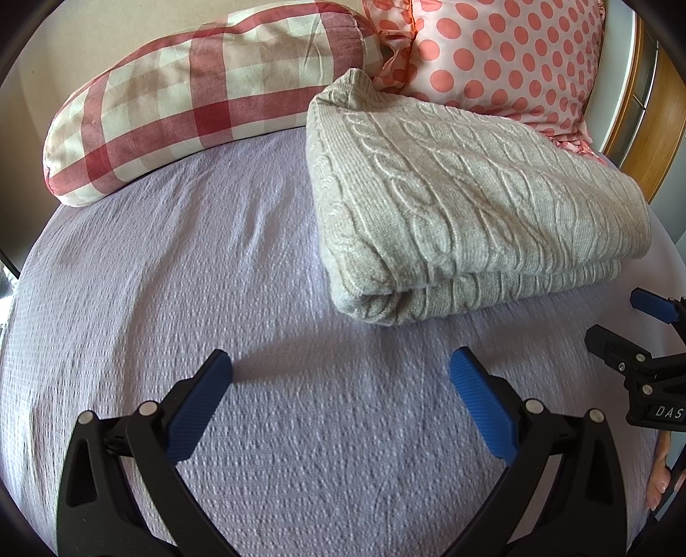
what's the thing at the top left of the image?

a checked pillow

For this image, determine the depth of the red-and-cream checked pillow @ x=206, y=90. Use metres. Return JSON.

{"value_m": 0.166}

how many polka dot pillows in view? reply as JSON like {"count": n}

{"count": 1}

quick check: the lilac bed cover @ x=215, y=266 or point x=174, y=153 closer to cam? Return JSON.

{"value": "lilac bed cover @ x=215, y=266"}

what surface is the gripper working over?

a bed with a lilac cover

